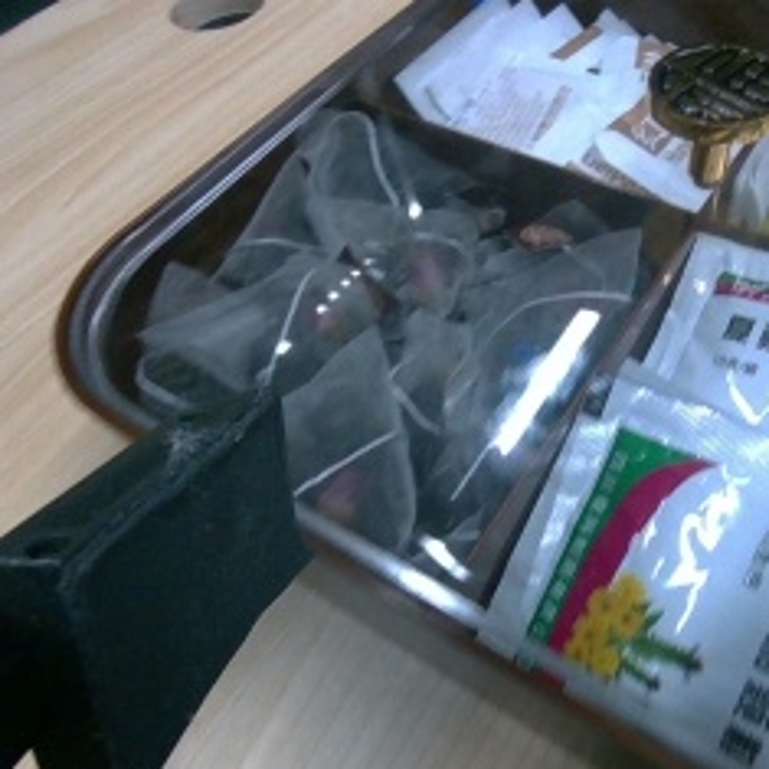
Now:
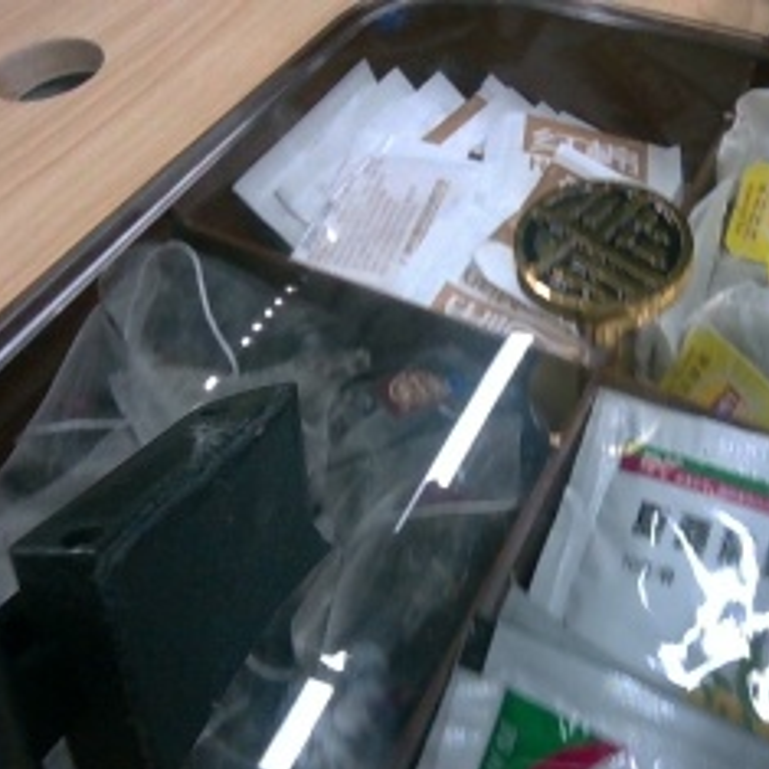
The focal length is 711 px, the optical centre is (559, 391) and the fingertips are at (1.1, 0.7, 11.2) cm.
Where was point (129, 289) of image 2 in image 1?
[317, 143]
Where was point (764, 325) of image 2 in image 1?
out of view
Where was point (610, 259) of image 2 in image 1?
[724, 94]
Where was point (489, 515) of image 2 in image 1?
[609, 310]
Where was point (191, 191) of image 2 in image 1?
[362, 77]
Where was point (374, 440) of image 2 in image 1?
[510, 266]
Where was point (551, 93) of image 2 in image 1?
[658, 27]
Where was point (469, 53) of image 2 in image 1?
out of view
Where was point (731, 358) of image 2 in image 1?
out of view
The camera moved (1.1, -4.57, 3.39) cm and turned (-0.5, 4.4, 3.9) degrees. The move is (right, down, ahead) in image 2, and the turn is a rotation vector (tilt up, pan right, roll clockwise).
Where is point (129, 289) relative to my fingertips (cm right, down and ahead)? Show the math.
Same point in image 1: (317, 143)
Lens distortion: small
Without the rotation = (317, 143) rotated by (0.5, -4.4, -3.9) degrees = (236, 148)
Disparity in y = 148 − 289 = -141 px
Pixels from centre = 148 − 391 = -243 px
Depth = (focal length × move down − pixels from centre × move ahead) / disparity = (711 × (-4.57) − (-243) × 3.39) / (-141) = (-3249.27 − (-823.77)) / (-141) = -2425.5 / (-141) = 17.2 cm
Right of the camera = (x − centre x) × depth / focal length = (129 − 559) × 17.2 / 711 = -10.4 cm
Down from the camera = (y − centre y) × depth / focal length = (289 − 391) × 17.2 / 711 = -2.5 cm
Offset = (right, down, depth) − fingertips = (-10.4, -2.5, 17.2) − (1.1, 0.7, 11.2) = (-11.5, -3.2, 6.0) cm
Would the fingertips close on that exact spot? no
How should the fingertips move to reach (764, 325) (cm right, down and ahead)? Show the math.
Same point in image 1: out of view, so can't triangulate
Depth by eye ≈ 16.9 cm
Right of the camera = (x − centre x) × depth / focal length = (764 − 559) × 16.9 / 711 = 4.9 cm
Down from the camera = (y − centre y) × depth / focal length = (325 − 391) × 16.9 / 711 = -1.6 cm
Offset = (right, down, depth) − fingertips = (4.9, -1.6, 16.9) − (1.1, 0.7, 11.2) = (3.8, -2.3, 5.7) cm
Would the fingertips close on that exact spot? no
